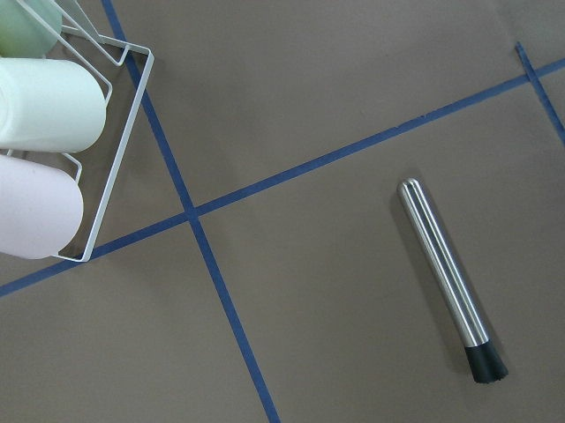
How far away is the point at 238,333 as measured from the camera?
40.4cm

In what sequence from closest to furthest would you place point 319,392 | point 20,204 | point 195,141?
point 20,204
point 319,392
point 195,141

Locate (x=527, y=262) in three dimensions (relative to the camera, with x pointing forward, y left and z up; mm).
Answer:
(426, -254, -50)

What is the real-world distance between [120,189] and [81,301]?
11.7cm

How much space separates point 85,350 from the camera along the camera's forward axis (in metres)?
0.396

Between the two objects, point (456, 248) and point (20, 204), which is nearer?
point (20, 204)

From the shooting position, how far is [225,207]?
16.52 inches

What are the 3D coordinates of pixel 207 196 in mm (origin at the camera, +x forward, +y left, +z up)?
(420, 78, 17)

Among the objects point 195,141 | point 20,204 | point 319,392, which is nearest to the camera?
point 20,204

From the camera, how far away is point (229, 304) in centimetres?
40.8

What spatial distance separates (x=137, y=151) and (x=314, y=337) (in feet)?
0.858

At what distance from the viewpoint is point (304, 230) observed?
16.54 inches

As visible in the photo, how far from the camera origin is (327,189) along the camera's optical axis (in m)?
0.427

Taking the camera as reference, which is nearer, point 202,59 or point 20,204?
point 20,204

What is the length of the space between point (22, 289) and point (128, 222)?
0.120 m

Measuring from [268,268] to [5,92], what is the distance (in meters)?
0.260

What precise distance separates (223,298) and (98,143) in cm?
20.4

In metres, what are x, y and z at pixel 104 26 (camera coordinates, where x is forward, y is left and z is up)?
(0.439, 0.191, 0.201)

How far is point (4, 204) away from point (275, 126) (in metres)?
0.257

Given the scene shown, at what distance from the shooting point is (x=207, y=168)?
0.424 metres

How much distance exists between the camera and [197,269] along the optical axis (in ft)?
1.346

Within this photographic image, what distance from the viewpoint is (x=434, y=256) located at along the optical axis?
1.340 ft

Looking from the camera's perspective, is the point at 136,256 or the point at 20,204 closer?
the point at 20,204
